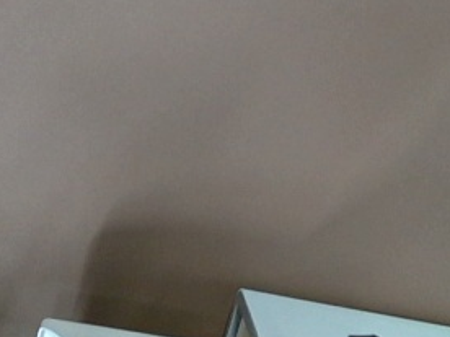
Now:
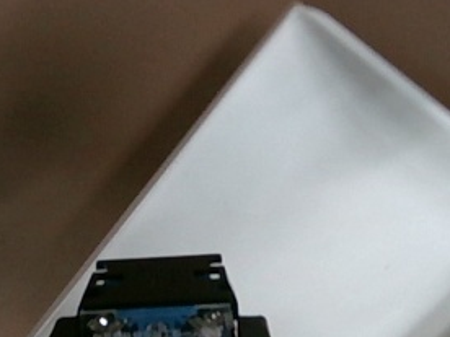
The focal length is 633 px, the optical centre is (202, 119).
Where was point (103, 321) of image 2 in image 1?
moved
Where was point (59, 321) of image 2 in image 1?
on the gripper
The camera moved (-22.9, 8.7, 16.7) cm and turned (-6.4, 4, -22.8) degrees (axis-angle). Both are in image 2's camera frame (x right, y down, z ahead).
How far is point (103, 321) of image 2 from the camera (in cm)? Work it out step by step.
Match in image 1: it moved, so can't triangulate
Depth ≈ 13.4 cm
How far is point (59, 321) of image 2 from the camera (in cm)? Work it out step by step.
Match in image 1: it moves with the camera, so can't triangulate
Depth ≈ 15.7 cm
